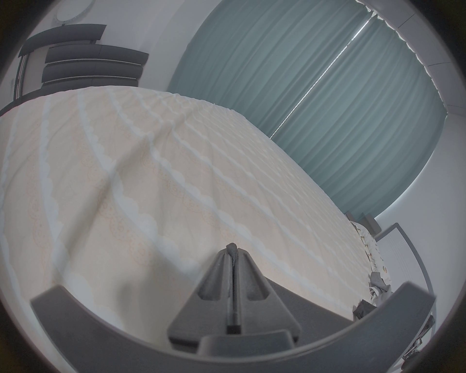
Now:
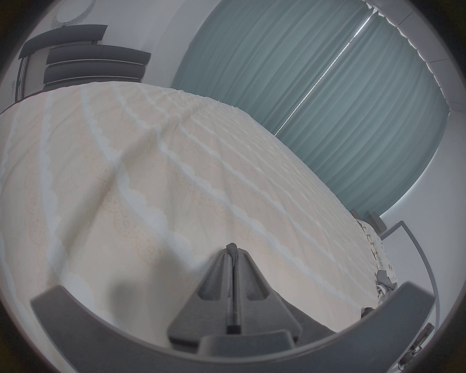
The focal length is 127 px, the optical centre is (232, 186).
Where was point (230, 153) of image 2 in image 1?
[222, 159]
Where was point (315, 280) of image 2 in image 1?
[301, 283]
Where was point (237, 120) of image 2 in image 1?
[232, 123]
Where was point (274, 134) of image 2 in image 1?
[270, 136]
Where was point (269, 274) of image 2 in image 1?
hidden
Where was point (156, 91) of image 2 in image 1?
[151, 95]
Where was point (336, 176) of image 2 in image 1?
[331, 178]
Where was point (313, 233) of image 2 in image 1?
[302, 236]
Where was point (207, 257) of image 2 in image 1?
[193, 259]
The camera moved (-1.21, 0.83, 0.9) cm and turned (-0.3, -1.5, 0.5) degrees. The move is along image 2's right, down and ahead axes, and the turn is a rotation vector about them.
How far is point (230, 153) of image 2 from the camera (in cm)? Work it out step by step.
Same point in image 1: (222, 159)
Lens distortion: small
Corrected for the turn = (222, 159) rotated by (0.3, 1.5, -0.5) degrees = (225, 158)
Parallax in x = 225 − 230 = -5 px, too small to triangulate
Depth by eye ≈ 25.7 cm
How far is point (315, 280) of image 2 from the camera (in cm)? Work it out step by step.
Same point in image 1: (301, 283)
Lens distortion: too large to triangulate
Depth by eye ≈ 14.1 cm
